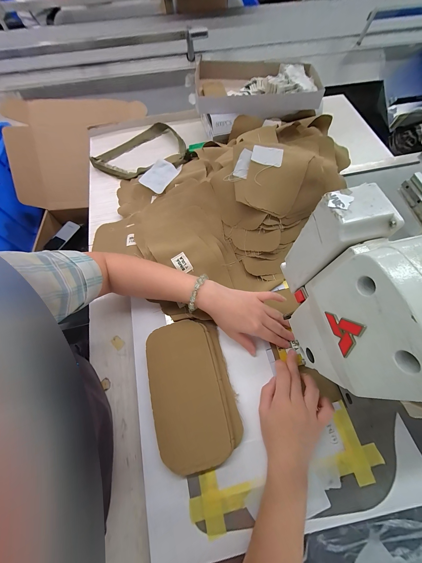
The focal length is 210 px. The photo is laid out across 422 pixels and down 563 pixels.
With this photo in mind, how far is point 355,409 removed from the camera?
0.310 metres

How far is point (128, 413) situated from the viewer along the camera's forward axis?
1.121 feet

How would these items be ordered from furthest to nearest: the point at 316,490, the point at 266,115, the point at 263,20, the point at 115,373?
the point at 263,20 > the point at 266,115 > the point at 115,373 > the point at 316,490

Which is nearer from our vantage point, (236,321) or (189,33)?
(236,321)

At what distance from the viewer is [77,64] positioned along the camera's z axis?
0.788 m

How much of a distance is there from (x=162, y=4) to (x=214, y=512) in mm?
1921

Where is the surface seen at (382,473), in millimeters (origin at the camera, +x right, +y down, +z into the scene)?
(242, 270, 290)

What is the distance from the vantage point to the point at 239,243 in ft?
1.321

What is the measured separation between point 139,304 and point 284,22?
5.225ft

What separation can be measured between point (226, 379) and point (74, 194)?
40.59 inches

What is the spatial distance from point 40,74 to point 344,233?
1.204 meters

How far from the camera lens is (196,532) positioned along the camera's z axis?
0.270m

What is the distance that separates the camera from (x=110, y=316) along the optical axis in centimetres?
40.5

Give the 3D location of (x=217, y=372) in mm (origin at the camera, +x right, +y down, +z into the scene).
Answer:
(10, 144, 325)

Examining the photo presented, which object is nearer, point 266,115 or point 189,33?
point 266,115

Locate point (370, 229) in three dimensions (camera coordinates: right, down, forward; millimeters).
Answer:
(122, -40, 158)

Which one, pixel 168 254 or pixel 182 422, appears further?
pixel 168 254

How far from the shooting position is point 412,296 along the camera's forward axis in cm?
11.8

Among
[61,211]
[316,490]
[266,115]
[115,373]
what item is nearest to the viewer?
[316,490]

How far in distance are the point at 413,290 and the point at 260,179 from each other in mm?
299

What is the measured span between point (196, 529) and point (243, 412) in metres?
0.150

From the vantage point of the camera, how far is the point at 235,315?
320 mm

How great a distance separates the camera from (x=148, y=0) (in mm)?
1054
